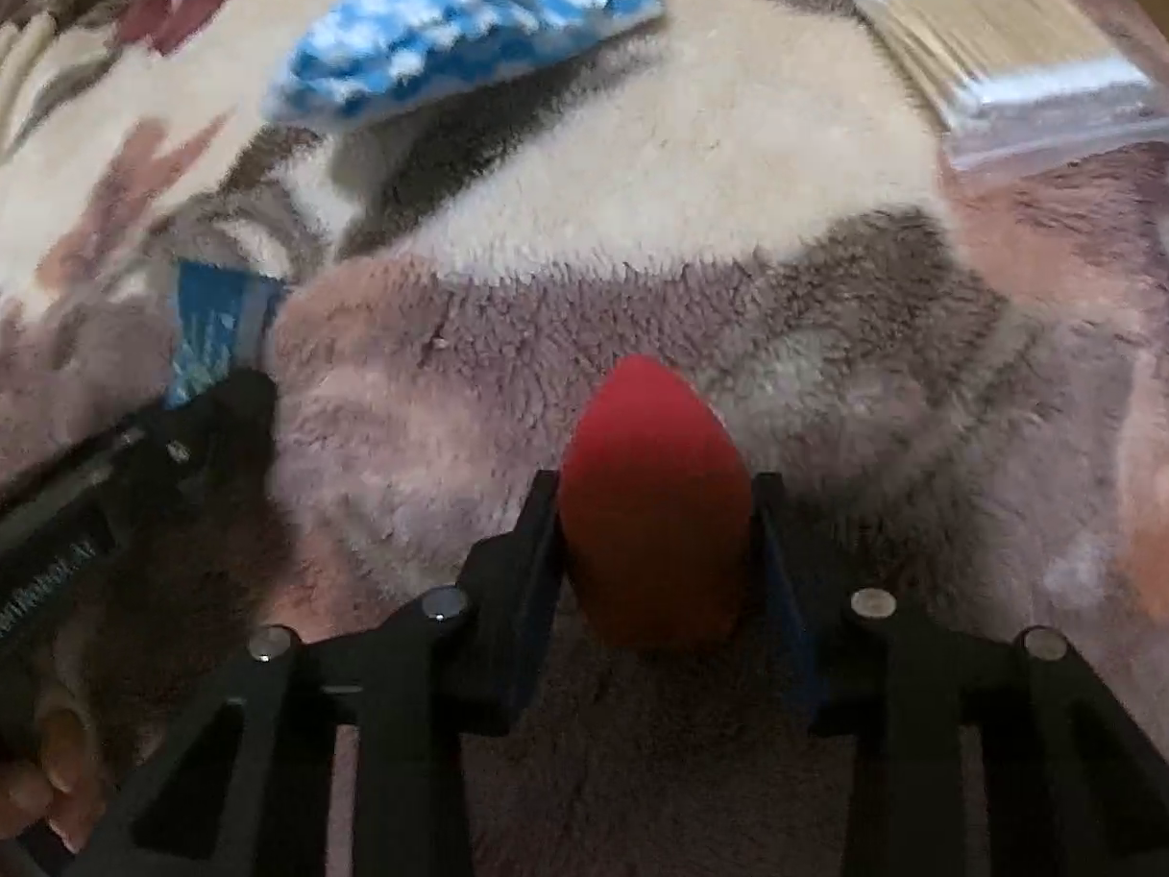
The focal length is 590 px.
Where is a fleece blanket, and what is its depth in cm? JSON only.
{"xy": [1056, 396], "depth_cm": 10.9}
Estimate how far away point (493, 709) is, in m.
0.062
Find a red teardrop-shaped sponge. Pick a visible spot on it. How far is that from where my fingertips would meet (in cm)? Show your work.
Where the fingertips would meet: at (654, 516), depth: about 12.9 cm
Red teardrop-shaped sponge: at (656, 483), depth: about 9.8 cm
Forward = object depth - fingertip depth = 9.8 - 12.9 = -3.1 cm
Right of the fingertips: about 0.0 cm
Down from the fingertips: about -1.5 cm
Distance = sqrt(forward^2 + right^2 + down^2) = sqrt((-3.1)^2 + 0.0^2 + (-1.5)^2) = 3.4 cm
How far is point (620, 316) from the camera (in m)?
0.138
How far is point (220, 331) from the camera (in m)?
0.129
